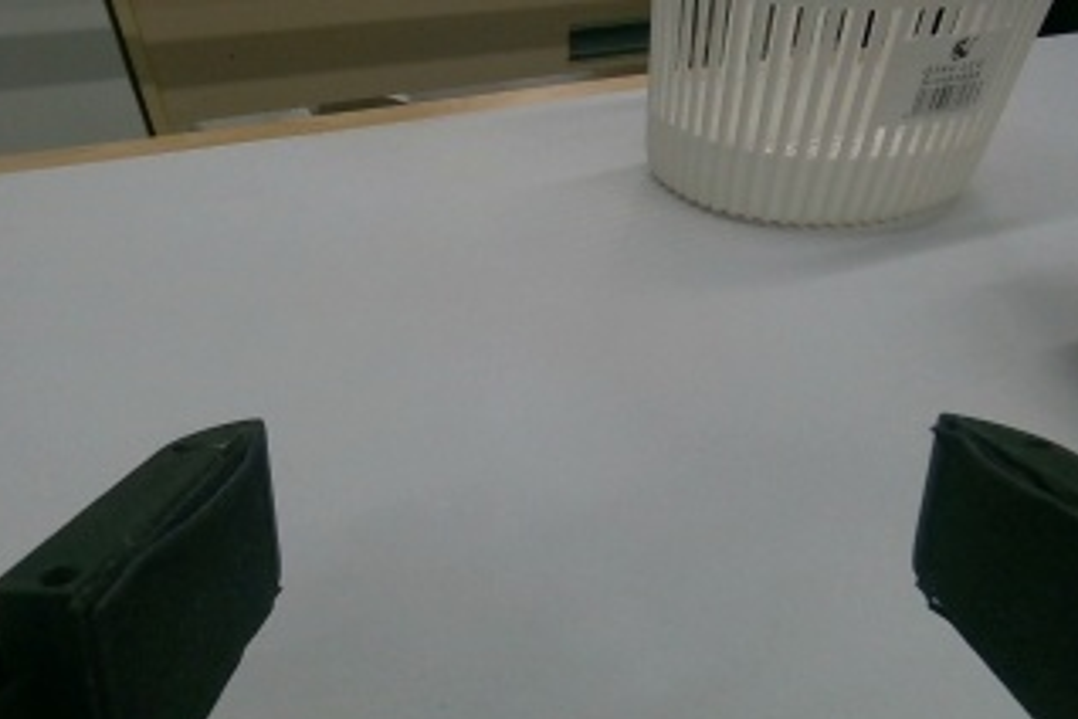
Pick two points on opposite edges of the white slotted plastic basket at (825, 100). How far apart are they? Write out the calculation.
Real span ≈ 13.6 cm
Opposite edges: (649, 113), (998, 113)
Span in pixels = 998 - 649 = 349 px
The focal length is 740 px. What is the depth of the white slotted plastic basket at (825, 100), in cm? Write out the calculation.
Depth = focal length · real span / span in pixels = 740 · 13.6 / 349 = 28.8 cm
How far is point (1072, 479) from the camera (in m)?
0.075
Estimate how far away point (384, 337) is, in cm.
24.3
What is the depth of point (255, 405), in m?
0.216
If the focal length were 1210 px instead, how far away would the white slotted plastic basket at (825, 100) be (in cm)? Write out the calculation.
Depth = focal length · real span / span in pixels = 1210 · 13.6 / 349 = 47.2 cm
